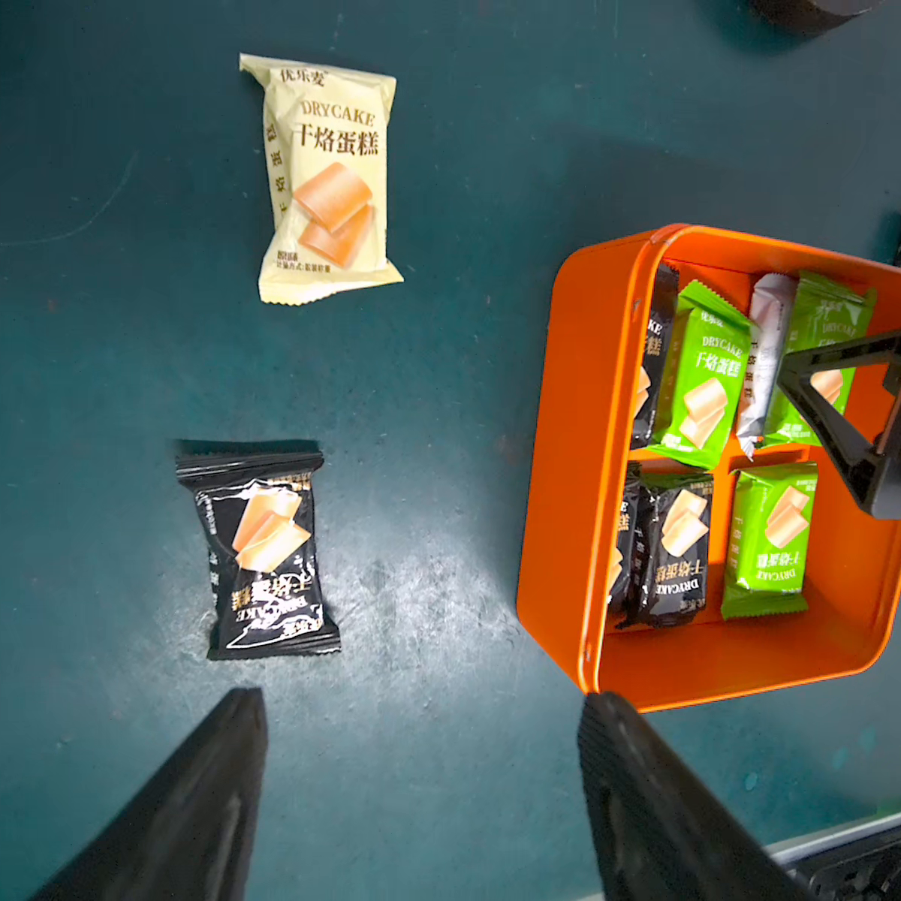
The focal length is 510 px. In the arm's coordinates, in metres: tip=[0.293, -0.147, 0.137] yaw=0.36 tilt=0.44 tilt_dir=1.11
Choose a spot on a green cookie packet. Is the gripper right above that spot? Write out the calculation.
Green cookie packet: at (766, 565)
Spot straight below the gripper: (329, 516)
Gap right in the picture ≈ 0.232 m
Gap up in the picture ≈ -0.046 m
Picture right, in the arm's axes = (cos(yaw), sin(yaw)) = (cos(0.36), sin(0.36)) = (0.936, 0.352)
Picture up, in the arm's axes = (-sin(yaw), cos(yaw)) = (-0.352, 0.936)
Move = gap right × picture right + gap up × picture up = 0.232 × (0.936, 0.352) + (-0.046) × (-0.352, 0.936) = (0.233, 0.039) m
Target = tip + move = (0.293, -0.147) + (0.233, 0.039) = (0.526, -0.108) m
Length of the move = √(0.233² + 0.039²) = 0.236 m
Lined up (within 0.02 m)? 0.236 ≥ 0.02, so no
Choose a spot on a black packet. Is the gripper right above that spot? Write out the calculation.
Black packet: at (275, 617)
Spot straight below the gripper: (329, 516)
Gap right in the picture ≈ -0.024 m
Gap up in the picture ≈ -0.032 m
Picture right, in the arm's axes = (cos(yaw), sin(yaw)) = (cos(0.36), sin(0.36)) = (0.936, 0.352)
Picture up, in the arm's axes = (-sin(yaw), cos(yaw)) = (-0.352, 0.936)
Move = gap right × picture right + gap up × picture up = -0.024 × (0.936, 0.352) + (-0.032) × (-0.352, 0.936) = (-0.011, -0.038) m
Target = tip + move = (0.293, -0.147) + (-0.011, -0.038) = (0.282, -0.185) m
Length of the move = √((-0.011)² + (-0.038)²) = 0.040 m
Lined up (within 0.02 m)? 0.040 ≥ 0.02, so no
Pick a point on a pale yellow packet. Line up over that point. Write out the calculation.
Pale yellow packet: at (325, 107)
Spot straight below the gripper: (329, 516)
Gap right in the picture ≈ 0.002 m
Gap up in the picture ≈ 0.141 m
Picture right, in the arm's axes = (cos(yaw), sin(yaw)) = (cos(0.36), sin(0.36)) = (0.936, 0.352)
Picture up, in the arm's axes = (-sin(yaw), cos(yaw)) = (-0.352, 0.936)
Move = gap right × picture right + gap up × picture up = 0.002 × (0.936, 0.352) + 0.141 × (-0.352, 0.936) = (-0.048, 0.133) m
Target = tip + move = (0.293, -0.147) + (-0.048, 0.133) = (0.245, -0.014) m
Length of the move = √((-0.048)² + 0.133²) = 0.141 m
Already lined up (within 0.02 m)? 0.141 ≥ 0.02, so no
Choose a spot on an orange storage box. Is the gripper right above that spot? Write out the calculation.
Orange storage box: at (706, 661)
Spot straight below the gripper: (329, 516)
Gap right in the picture ≈ 0.174 m
Gap up in the picture ≈ -0.077 m
Picture right, in the arm's axes = (cos(yaw), sin(yaw)) = (cos(0.36), sin(0.36)) = (0.936, 0.352)
Picture up, in the arm's axes = (-sin(yaw), cos(yaw)) = (-0.352, 0.936)
Move = gap right × picture right + gap up × picture up = 0.174 × (0.936, 0.352) + (-0.077) × (-0.352, 0.936) = (0.190, -0.011) m
Target = tip + move = (0.293, -0.147) + (0.190, -0.011) = (0.483, -0.158) m
Length of the move = √(0.190² + (-0.011)²) = 0.190 m
Lined up (within 0.02 m)? 0.190 ≥ 0.02, so no
